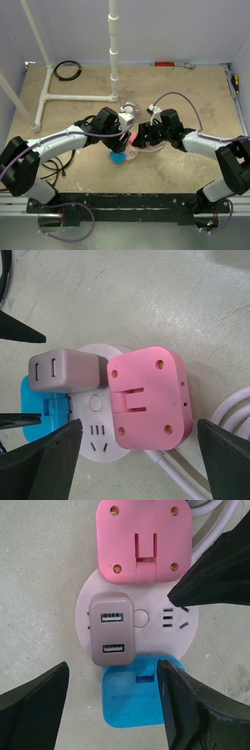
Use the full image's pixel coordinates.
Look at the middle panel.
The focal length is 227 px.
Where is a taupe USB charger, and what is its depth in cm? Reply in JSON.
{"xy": [64, 370], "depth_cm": 14.4}
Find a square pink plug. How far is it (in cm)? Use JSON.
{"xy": [149, 398], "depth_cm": 14.3}
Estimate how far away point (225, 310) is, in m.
0.162
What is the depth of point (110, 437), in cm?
18.2
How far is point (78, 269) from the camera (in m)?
0.239
